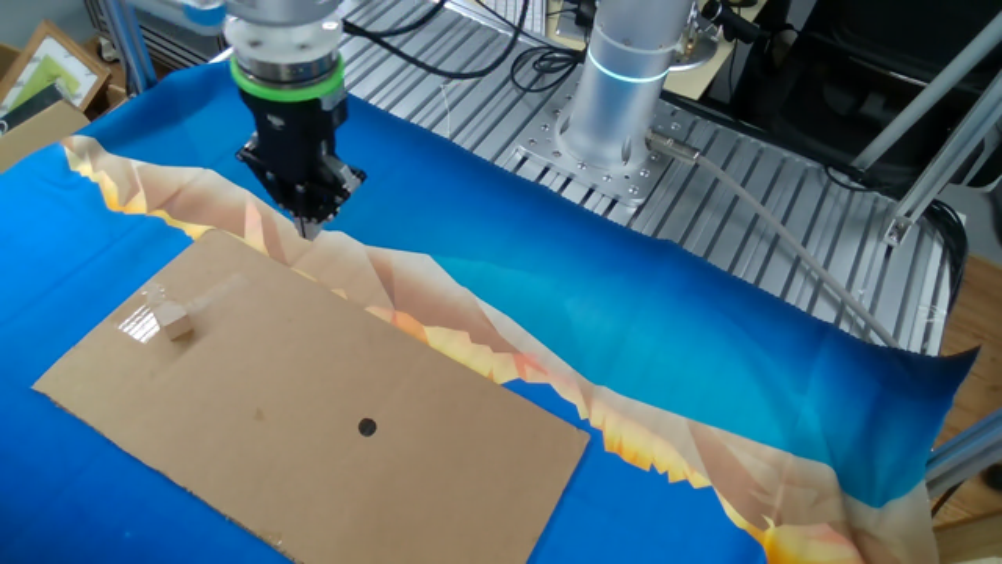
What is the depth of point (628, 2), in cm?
93.8
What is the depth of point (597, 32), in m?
1.01
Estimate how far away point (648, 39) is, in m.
0.96
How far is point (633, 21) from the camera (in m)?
0.95
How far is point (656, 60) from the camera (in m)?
0.99
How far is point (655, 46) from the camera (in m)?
0.97
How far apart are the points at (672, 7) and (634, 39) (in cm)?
6.4
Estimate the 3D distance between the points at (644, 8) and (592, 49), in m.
0.12
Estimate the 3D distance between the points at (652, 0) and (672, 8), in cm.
3.0
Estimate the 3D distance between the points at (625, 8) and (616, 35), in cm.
4.0
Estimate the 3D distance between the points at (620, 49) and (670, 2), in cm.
9.2
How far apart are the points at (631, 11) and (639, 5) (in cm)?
1.4
